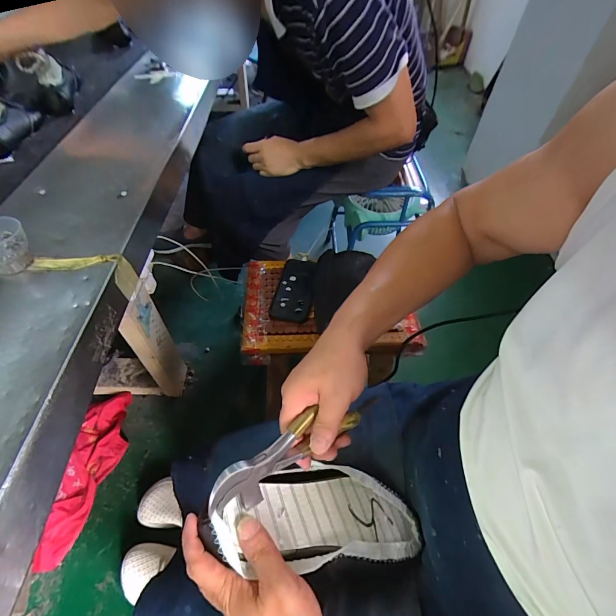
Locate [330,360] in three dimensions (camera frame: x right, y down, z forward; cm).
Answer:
(2.0, 4.9, 31.7)

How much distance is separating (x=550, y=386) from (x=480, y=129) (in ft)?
7.09

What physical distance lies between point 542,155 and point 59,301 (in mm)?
513

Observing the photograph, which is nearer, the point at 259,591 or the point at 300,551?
the point at 259,591

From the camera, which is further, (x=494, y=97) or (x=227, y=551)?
(x=494, y=97)

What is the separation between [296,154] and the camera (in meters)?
0.83

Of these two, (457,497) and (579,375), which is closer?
(579,375)

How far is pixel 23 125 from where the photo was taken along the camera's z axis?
2.255ft

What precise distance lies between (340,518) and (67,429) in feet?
0.95

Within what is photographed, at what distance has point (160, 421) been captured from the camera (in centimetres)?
103.1

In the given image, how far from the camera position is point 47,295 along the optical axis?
0.40 m

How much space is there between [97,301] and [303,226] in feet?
3.36

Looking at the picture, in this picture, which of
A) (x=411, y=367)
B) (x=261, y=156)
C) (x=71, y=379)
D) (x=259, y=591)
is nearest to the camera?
(x=259, y=591)

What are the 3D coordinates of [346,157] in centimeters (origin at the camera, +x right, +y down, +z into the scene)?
(8.8, -34.9, 78.2)

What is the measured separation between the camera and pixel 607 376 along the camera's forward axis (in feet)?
0.75

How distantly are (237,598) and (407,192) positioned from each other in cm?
97.7

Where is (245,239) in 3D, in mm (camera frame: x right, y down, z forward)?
(-186, -203, 1000)

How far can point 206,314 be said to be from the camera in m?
1.32

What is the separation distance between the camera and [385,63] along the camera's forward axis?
56.4cm

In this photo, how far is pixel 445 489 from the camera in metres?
0.33

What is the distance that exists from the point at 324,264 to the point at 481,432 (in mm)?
502

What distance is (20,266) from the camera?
0.42 m

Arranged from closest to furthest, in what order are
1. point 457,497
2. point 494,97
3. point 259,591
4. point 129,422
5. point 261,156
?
1. point 259,591
2. point 457,497
3. point 261,156
4. point 129,422
5. point 494,97
